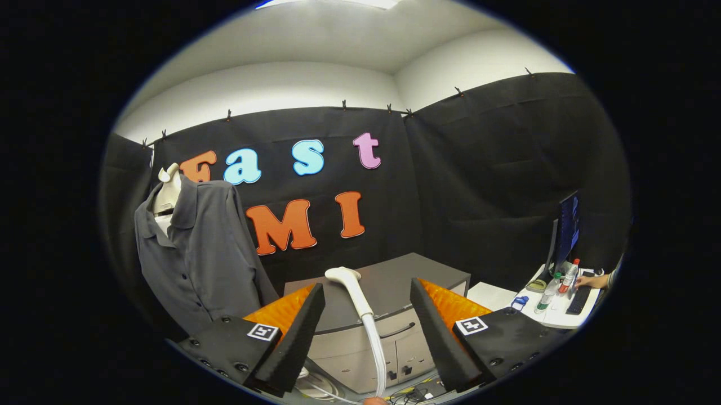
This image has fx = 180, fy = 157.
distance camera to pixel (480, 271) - 102.5 cm
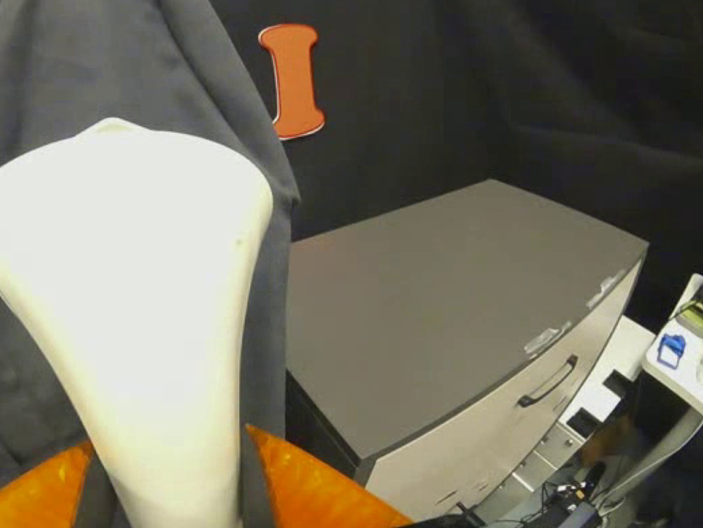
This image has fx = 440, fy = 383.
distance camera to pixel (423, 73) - 131.5 cm
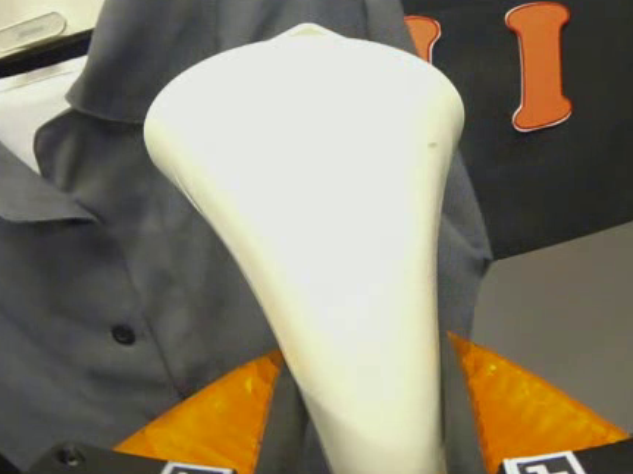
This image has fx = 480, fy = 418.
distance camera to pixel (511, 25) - 88.5 cm
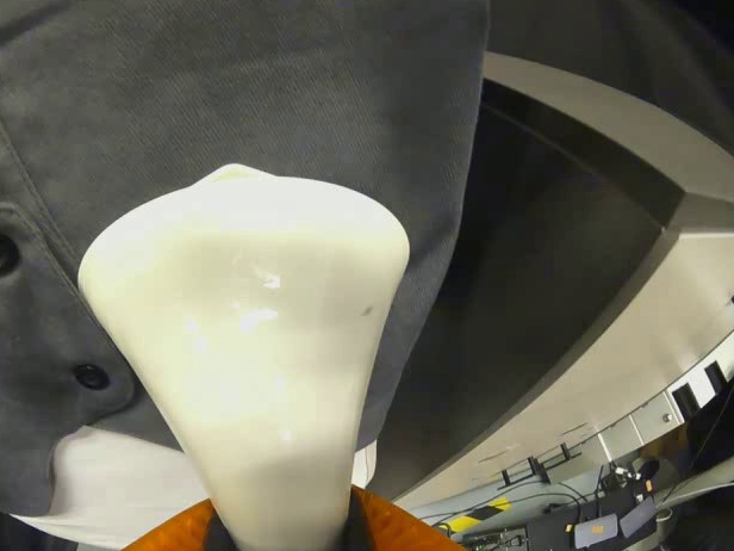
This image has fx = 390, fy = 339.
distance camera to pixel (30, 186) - 8.2 cm
